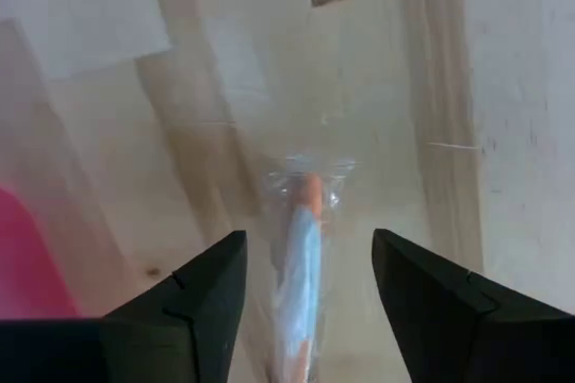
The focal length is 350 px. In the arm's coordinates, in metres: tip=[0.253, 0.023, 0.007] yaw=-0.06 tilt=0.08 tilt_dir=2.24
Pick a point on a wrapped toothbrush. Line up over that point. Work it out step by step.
Wrapped toothbrush: pixel (302, 261)
Going straight down, the gripper lands at: (316, 230)
Offset right in the image: about -0.004 m
Offset up in the image: about -0.011 m
Image right, in the arm's axes = (cos(yaw), sin(yaw)) = (cos(-0.06), sin(-0.06)) = (0.998, -0.060)
Image up, in the arm's axes = (-sin(yaw), cos(yaw)) = (0.060, 0.998)
Move = offset right * image right + offset up * image up = -0.004 * (0.998, -0.060) + (-0.011) * (0.060, 0.998) = (-0.005, -0.011) m
New position = tip + move = (0.253, 0.023) + (-0.005, -0.011) = (0.248, 0.012) m
Length of the move = sqrt((-0.005)^2 + (-0.011)^2) = 0.012 m
Lined up to begin with (within 0.02 m)? 0.012 < 0.02, so yes
